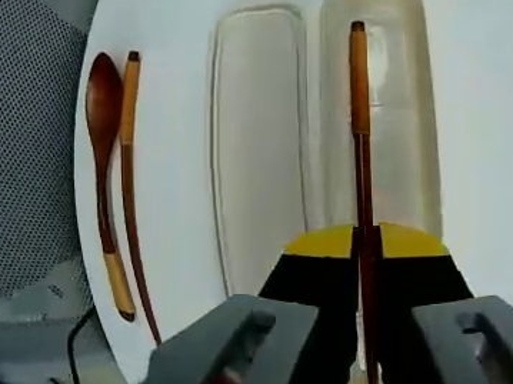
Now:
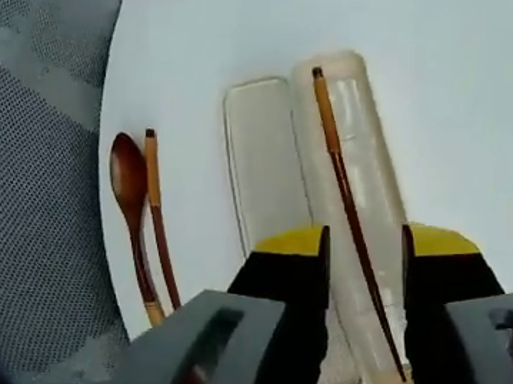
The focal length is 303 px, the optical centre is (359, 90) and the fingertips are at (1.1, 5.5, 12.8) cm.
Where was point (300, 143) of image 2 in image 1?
[304, 99]
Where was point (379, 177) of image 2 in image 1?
[414, 160]
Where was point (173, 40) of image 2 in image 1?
out of view
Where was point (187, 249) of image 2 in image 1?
[153, 200]
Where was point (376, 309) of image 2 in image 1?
[361, 312]
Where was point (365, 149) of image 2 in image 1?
[399, 119]
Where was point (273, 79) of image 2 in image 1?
[286, 8]
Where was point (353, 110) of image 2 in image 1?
[393, 65]
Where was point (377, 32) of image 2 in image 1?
out of view
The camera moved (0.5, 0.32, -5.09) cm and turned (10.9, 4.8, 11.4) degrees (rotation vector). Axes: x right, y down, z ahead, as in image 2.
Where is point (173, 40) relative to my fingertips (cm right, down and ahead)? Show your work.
In image 1: out of view, so can't triangulate
Estimated depth ≈ 23.6 cm
Right of the camera ≈ -17.0 cm
Down from the camera ≈ -4.6 cm
Offset = (right, down, depth) - fingertips = (-17.0, -4.6, 23.6) - (1.1, 5.5, 12.8) = (-18.1, -10.1, 10.8) cm
Between the fingers? no
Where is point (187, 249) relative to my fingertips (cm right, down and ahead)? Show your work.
In image 1: (153, 200)
Lens distortion: large, but it has little effect on this depth
With the camera's turn undone = (153, 200) rotated by (-10.9, -4.8, -11.4) degrees = (124, 332)
Disparity in y = 332 - 249 = 83 px
Pixels from centre = 332 - 90 = 242 px
Depth = (focal length * move down - pixels from centre * move ahead) / disparity = (303 * 0.32 - 242 * (-5.09)) / 83 = (96.96 - (-1231.78)) / 83 = 1328.74 / 83 = 16.0 cm
Right of the camera ≈ -11.7 cm
Down from the camera ≈ 10.7 cm
Offset = (right, down, depth) - fingertips = (-11.7, 10.7, 16.0) - (1.1, 5.5, 12.8) = (-12.8, 5.2, 3.2) cm
Between the fingers? no
